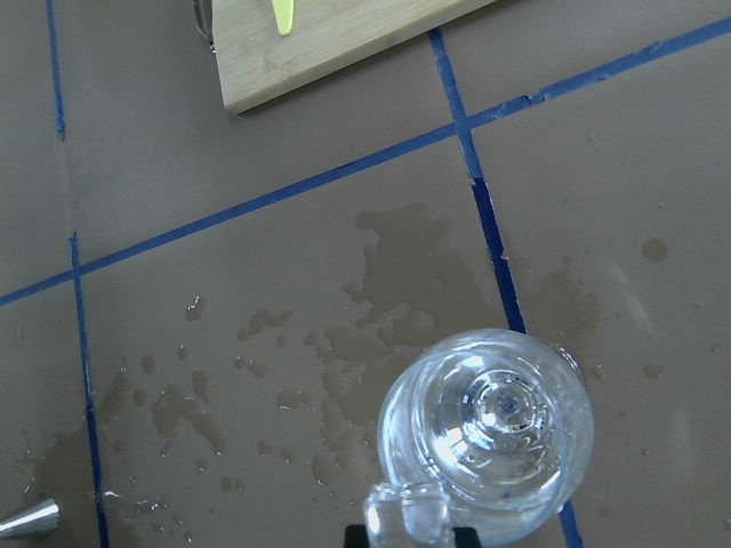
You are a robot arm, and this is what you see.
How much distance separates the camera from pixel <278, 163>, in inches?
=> 18 in.
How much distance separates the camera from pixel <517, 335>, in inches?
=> 14 in.
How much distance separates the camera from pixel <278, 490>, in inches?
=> 16 in.
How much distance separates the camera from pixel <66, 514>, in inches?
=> 20 in.
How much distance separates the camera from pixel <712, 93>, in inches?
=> 13 in.
